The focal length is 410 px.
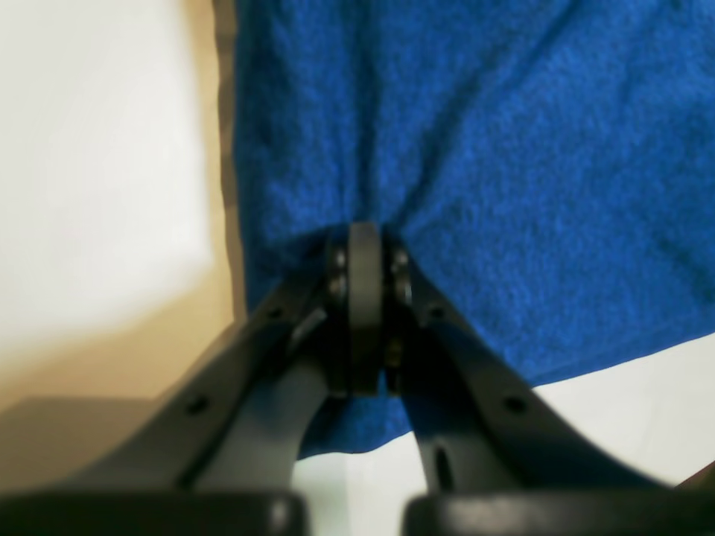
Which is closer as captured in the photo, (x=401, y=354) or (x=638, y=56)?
(x=401, y=354)

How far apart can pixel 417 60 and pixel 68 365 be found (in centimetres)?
13.3

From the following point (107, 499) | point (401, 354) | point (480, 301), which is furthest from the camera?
point (480, 301)

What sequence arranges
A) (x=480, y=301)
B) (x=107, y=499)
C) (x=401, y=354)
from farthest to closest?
(x=480, y=301), (x=401, y=354), (x=107, y=499)

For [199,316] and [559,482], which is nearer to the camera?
[559,482]

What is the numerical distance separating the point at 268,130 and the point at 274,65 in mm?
17

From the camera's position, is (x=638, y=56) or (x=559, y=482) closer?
(x=559, y=482)

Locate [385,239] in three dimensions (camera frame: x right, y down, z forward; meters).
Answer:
(0.008, -0.008, 0.111)

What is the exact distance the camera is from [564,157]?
145 mm

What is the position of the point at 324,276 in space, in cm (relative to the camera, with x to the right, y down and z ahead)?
(-0.8, 0.2, 10.0)

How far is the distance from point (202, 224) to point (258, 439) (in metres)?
0.07

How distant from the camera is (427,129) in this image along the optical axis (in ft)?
0.42

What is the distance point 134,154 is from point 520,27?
0.420 ft

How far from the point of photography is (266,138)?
0.369ft

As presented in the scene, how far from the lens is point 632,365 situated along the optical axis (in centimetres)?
18.6

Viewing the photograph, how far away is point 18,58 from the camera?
0.10m

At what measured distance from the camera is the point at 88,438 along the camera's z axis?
10.9cm

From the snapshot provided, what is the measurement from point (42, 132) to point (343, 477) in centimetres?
13.6

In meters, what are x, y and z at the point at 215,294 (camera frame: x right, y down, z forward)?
(-0.041, 0.008, 0.119)

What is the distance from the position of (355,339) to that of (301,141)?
0.185 feet

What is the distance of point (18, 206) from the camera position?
0.10 meters

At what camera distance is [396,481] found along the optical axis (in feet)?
0.47

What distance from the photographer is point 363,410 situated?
12.1 centimetres
